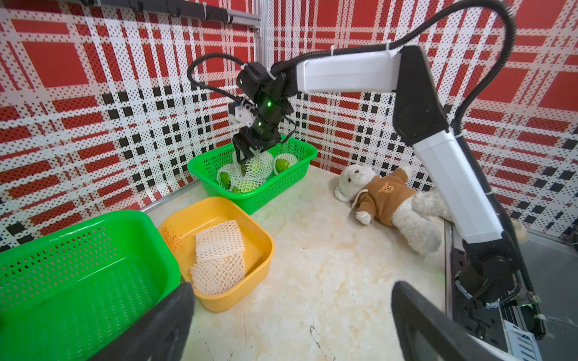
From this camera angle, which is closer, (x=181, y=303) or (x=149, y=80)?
(x=181, y=303)

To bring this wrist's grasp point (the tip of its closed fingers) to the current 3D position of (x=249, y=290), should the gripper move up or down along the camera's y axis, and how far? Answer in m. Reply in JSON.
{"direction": "down", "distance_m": 0.145}

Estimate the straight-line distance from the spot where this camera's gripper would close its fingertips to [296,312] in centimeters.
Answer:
32.5

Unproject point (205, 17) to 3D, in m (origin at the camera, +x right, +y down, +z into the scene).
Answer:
(-0.232, -0.404, 0.541)

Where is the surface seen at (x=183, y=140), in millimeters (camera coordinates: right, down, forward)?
(-352, -116, 655)

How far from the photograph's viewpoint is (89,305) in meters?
0.355

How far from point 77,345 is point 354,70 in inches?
23.30

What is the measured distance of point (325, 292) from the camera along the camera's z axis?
0.400m

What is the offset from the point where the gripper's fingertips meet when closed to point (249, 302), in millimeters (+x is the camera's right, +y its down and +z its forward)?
(-79, 166, 282)

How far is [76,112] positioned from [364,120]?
75.2 centimetres

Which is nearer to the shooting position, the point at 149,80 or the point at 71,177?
the point at 71,177

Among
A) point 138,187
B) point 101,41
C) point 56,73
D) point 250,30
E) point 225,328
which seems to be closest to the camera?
point 225,328

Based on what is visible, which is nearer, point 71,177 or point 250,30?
point 71,177

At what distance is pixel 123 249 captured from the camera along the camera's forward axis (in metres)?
0.429

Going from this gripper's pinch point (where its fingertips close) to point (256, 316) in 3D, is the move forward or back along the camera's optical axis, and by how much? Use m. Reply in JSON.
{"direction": "forward", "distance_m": 0.264}

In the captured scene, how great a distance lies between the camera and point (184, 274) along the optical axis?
34.6cm

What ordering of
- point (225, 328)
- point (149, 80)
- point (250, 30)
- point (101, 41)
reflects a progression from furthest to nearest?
point (250, 30), point (149, 80), point (101, 41), point (225, 328)

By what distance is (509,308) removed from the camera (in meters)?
0.388

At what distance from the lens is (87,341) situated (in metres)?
0.314

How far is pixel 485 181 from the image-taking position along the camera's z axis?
0.325m

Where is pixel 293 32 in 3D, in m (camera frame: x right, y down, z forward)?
(0.006, -0.471, 0.696)

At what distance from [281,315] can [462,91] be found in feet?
2.186

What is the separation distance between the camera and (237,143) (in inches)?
19.73

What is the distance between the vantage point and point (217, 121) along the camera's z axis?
74.4cm

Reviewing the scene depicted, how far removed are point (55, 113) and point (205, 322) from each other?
0.479 m

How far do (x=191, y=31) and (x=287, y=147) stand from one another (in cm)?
43.7

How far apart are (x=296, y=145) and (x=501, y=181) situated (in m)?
0.610
